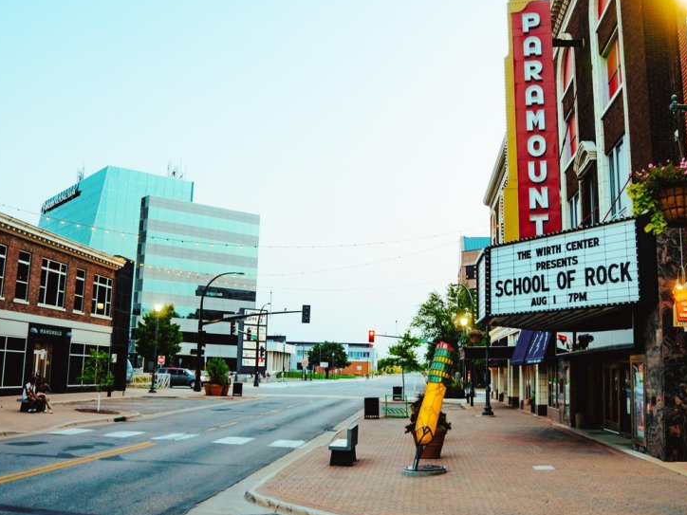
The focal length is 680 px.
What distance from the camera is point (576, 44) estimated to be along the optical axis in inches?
913

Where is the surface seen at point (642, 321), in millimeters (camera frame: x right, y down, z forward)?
(7199, 1551, 16091)

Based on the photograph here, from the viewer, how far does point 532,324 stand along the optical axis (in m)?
21.9

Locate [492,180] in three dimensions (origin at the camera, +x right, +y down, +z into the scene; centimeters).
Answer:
(1036, -536, 4677)

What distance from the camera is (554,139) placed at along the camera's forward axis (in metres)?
22.4

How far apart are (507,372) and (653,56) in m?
30.7

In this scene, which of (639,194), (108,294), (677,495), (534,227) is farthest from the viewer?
(108,294)

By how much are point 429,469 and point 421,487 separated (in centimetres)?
159

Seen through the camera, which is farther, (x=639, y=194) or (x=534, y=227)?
(x=534, y=227)

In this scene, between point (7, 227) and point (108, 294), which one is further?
point (108, 294)

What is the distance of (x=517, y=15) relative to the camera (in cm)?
2266

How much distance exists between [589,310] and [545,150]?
24.2 feet

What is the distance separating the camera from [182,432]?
2197 cm

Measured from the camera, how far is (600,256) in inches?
621

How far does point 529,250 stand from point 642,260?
3.09 meters

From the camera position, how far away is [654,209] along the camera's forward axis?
8.97 meters

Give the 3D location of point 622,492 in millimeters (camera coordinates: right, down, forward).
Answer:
(4609, 3891, 11157)

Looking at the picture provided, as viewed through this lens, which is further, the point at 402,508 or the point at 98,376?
the point at 98,376

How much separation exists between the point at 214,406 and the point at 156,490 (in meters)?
23.7

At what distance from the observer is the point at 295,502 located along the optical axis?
34.4 ft

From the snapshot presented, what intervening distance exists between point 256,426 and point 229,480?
11856mm

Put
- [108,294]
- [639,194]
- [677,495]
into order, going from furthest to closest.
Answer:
[108,294]
[677,495]
[639,194]

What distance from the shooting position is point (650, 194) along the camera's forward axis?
8.82 meters
